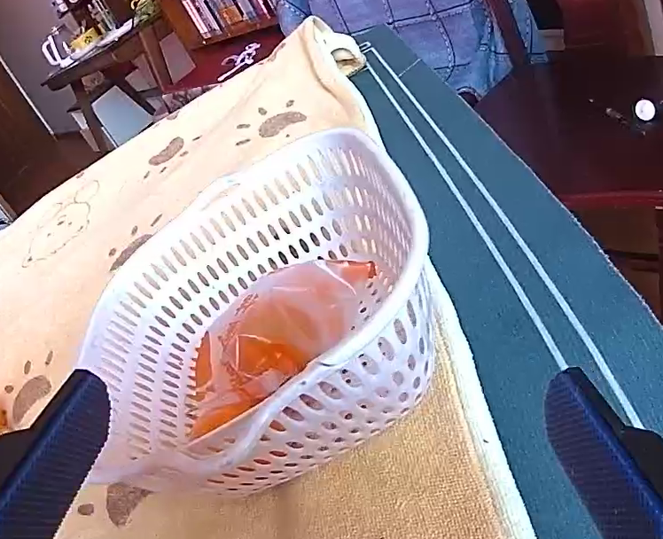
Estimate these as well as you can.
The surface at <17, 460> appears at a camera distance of 77 mm.
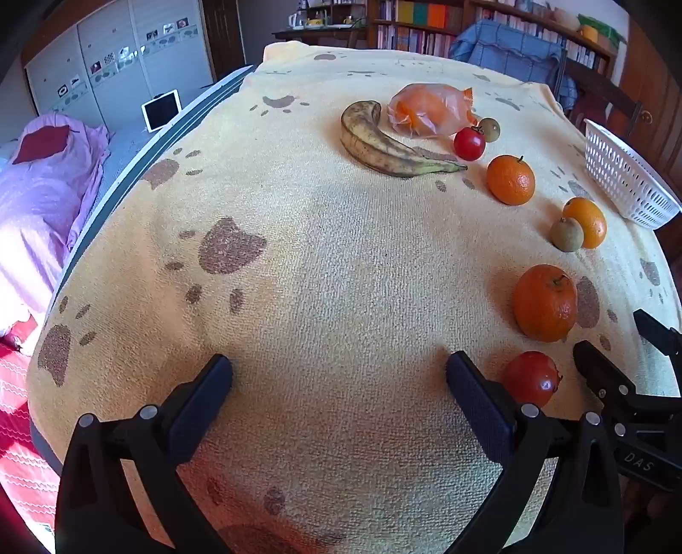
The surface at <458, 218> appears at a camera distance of 153 mm.
